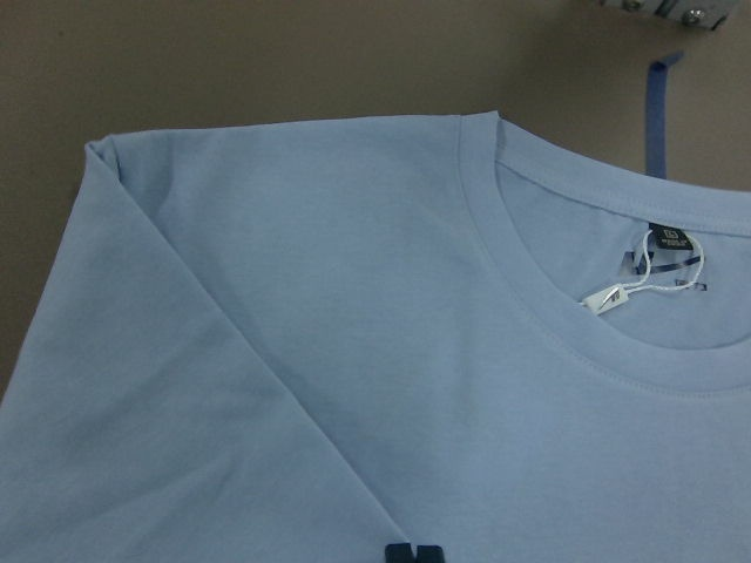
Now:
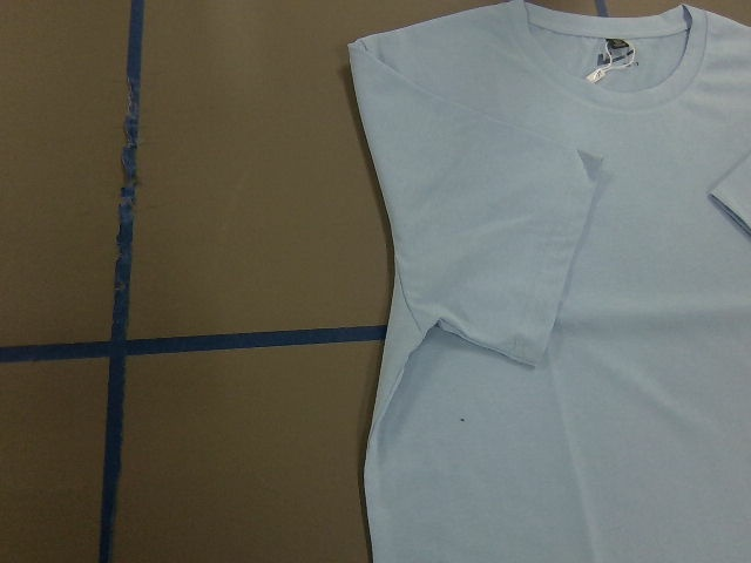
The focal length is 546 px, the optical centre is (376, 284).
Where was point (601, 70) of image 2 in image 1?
[621, 290]
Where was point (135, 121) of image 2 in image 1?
out of view
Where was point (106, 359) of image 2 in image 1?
out of view
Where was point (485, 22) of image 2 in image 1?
[408, 146]
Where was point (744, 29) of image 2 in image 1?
out of view
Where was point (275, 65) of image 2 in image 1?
out of view
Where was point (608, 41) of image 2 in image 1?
[652, 229]
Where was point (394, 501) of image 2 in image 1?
out of view
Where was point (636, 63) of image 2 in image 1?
[702, 287]
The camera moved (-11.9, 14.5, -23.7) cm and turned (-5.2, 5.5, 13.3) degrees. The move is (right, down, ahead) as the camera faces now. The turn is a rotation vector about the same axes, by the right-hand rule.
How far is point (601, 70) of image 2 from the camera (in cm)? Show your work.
Match in image 1: (621, 290)
Lens distortion: small
Corrected for the turn = (621, 290) rotated by (5.2, -5.5, -13.3) degrees = (552, 192)
Disparity in y = 192 - 70 = 122 px
Pixels from centre = 192 - 284 = -92 px
Depth = (focal length * move down - pixels from centre * move ahead) / disparity = (546 * 14.5 - (-92) * (-23.7)) / 122 = (7917 - 2180.4) / 122 = 5736.6 / 122 = 47.0 cm
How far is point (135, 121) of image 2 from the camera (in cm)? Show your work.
Match in image 1: out of view, so can't triangulate
Depth by eye ~ 39.7 cm
